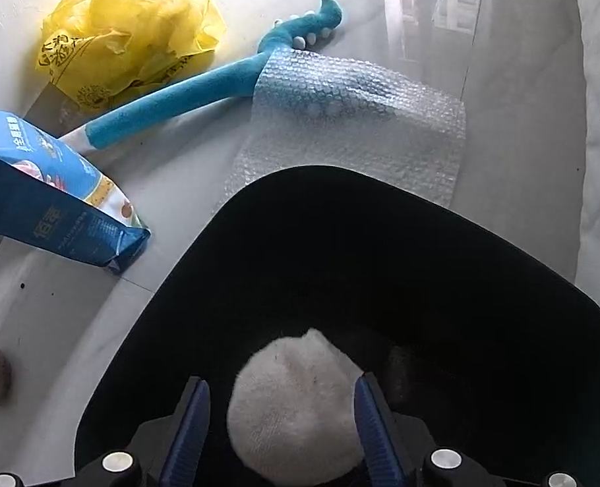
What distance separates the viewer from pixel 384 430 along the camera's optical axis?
0.09 meters

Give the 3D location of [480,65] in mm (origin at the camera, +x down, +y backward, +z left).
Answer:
(-287, -555, -287)

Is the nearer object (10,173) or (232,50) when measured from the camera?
(10,173)

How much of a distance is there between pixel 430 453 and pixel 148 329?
0.483 ft

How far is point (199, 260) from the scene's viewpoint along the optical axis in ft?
0.63

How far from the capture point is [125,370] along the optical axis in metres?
0.18

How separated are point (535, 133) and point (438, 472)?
56.0cm

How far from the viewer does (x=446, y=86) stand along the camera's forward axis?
0.55 meters

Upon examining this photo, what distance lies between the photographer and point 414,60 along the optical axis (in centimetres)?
58.1

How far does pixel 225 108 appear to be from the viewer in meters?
0.61

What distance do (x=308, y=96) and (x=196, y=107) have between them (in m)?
0.18

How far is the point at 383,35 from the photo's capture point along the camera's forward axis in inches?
24.27

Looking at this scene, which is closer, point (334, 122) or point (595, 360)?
point (595, 360)

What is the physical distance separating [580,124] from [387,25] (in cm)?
36.0

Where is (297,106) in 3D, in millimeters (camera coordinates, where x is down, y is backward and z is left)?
(-193, -547, 3)

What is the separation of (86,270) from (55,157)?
202mm

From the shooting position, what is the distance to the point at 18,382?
0.50m

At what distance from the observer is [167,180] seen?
57.8cm

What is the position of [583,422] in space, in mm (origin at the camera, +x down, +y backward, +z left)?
(79, -141, -134)

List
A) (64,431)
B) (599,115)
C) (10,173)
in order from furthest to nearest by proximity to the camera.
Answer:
(64,431)
(10,173)
(599,115)

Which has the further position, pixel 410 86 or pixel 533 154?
pixel 410 86

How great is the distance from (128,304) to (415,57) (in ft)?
1.87

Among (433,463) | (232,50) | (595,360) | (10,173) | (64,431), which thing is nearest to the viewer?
(433,463)
